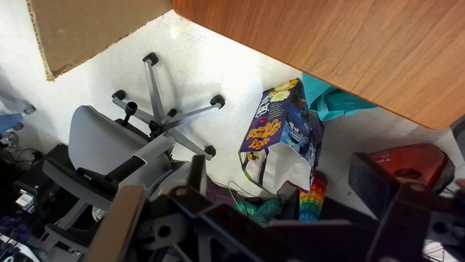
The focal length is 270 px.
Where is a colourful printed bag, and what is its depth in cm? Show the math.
Pixel: (280, 149)
Edges: (268, 192), (299, 80)
Apparent span = √((299 - 268)² + (192 - 80)²) = 116 px
True span ≈ 49.2 cm
Distance = focal length · true span / apparent span = 270 · 49.2 / 116 = 114.5 cm
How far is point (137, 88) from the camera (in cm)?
154.0
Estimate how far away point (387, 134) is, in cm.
115.4
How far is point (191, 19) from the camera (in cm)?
31.8
